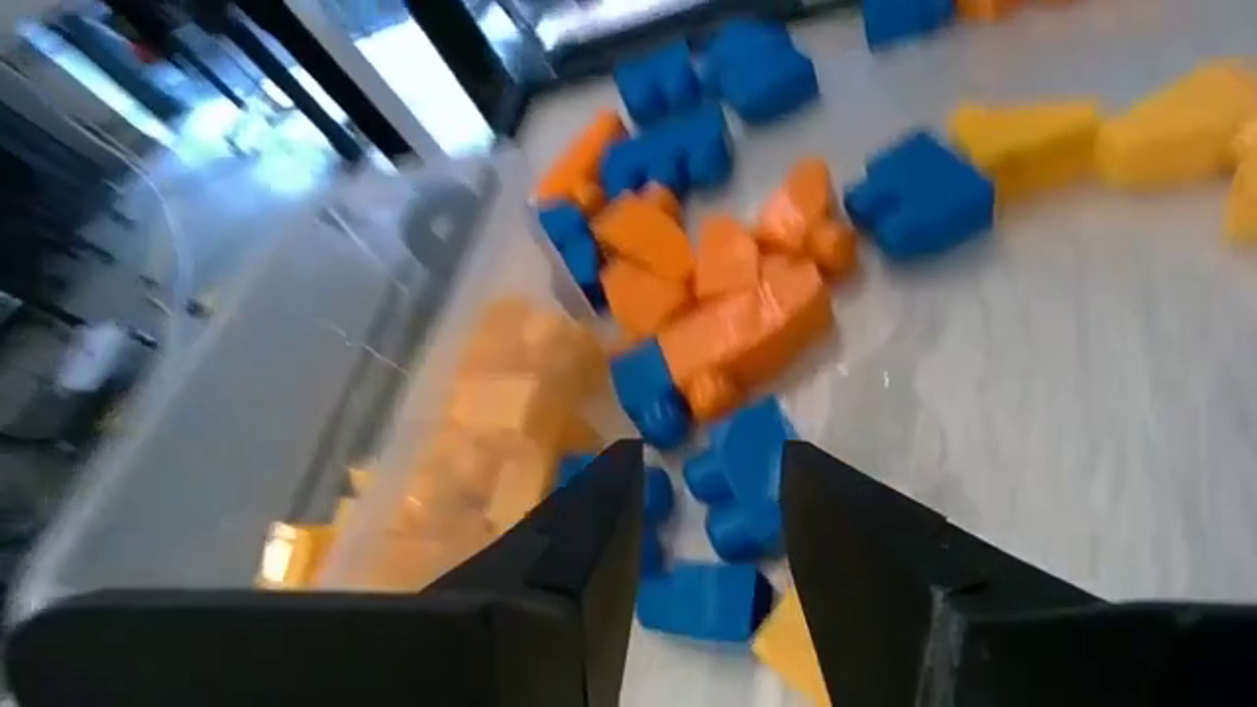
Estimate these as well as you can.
the blue block at (x=918, y=205) est. width (cm): 6.2
the yellow block at (x=1028, y=144) est. width (cm): 6.2
the orange block at (x=727, y=264) est. width (cm): 3.7
